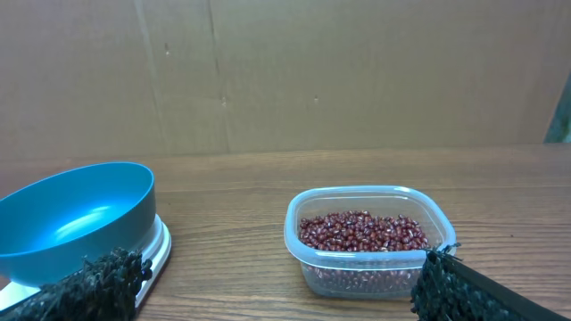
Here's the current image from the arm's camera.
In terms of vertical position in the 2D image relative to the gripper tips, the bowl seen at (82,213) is further up.
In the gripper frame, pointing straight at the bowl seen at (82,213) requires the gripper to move down.
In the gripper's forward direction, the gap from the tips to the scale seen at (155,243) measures 0.19 m.
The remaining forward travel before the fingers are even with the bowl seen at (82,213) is 0.23 m.
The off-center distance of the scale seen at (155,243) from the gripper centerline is 0.15 m to the left.
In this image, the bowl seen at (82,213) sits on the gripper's left.
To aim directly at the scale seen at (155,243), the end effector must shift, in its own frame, down.
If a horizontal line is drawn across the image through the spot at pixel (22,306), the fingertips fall above it.
